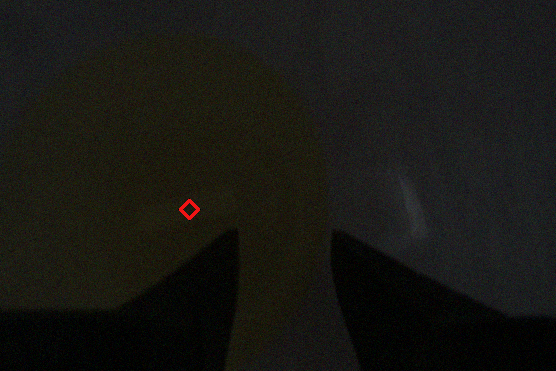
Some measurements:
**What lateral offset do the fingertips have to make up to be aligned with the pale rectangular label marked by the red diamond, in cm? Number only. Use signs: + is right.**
-4.2

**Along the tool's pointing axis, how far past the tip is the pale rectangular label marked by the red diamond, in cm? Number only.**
4.6

